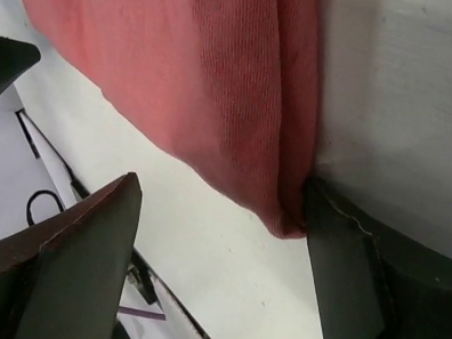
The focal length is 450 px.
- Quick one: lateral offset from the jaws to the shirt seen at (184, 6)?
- left: 8 millimetres
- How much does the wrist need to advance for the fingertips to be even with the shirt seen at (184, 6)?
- 17 millimetres
